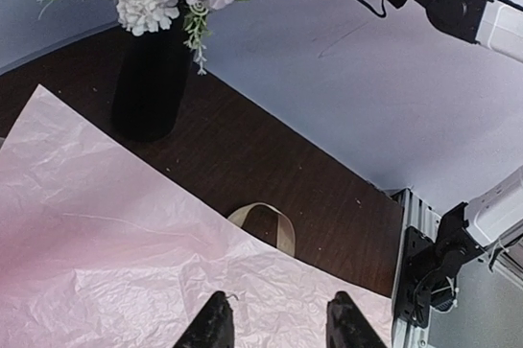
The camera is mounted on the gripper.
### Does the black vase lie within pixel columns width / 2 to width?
no

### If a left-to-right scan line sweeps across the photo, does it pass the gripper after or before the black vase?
after

